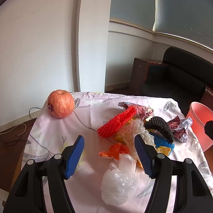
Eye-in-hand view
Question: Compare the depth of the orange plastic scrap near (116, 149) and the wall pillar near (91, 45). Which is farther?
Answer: the wall pillar

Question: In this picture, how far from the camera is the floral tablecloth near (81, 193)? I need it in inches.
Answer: 5.0 in

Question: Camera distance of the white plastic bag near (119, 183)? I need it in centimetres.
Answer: 10.6 cm

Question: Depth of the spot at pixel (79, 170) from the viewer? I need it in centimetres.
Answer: 16.2 cm

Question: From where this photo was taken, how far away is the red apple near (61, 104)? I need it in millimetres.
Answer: 246 mm

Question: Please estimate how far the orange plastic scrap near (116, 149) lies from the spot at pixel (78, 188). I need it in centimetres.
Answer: 10.6 cm

